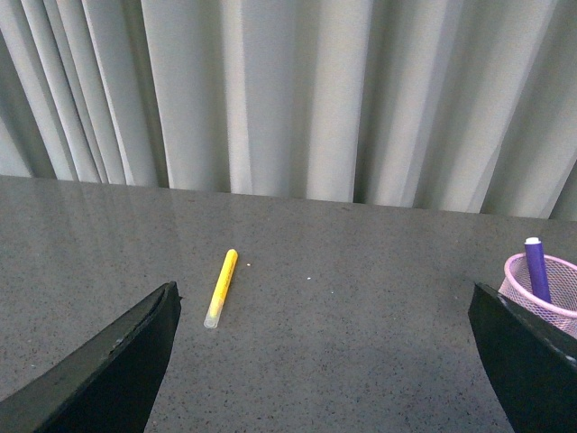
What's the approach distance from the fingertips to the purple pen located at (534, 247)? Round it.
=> That'd be 23cm.
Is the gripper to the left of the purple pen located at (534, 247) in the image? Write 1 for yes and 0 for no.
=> 1
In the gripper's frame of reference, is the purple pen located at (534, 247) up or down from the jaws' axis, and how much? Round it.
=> The gripper should go 14cm down.
